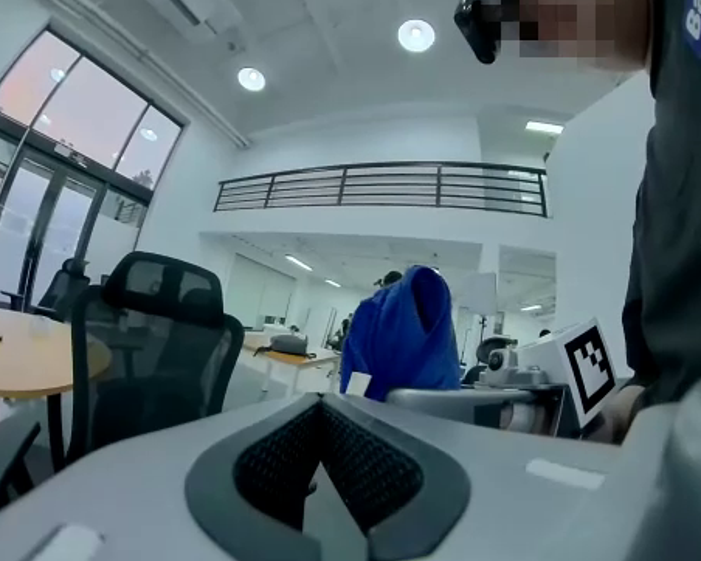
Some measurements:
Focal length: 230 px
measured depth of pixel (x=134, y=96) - 2468 millimetres
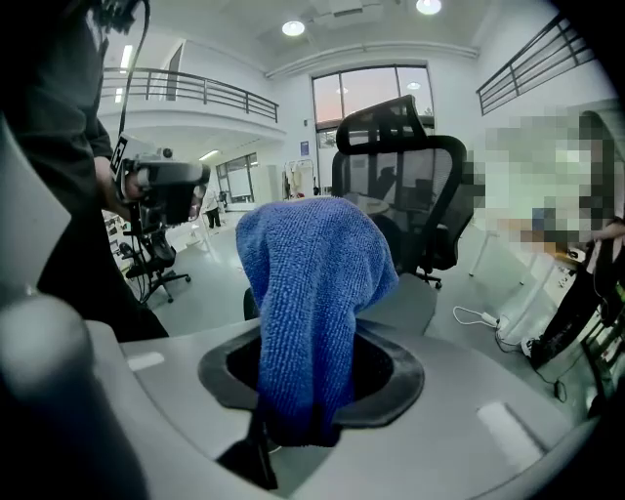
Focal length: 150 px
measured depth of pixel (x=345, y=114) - 3390 millimetres
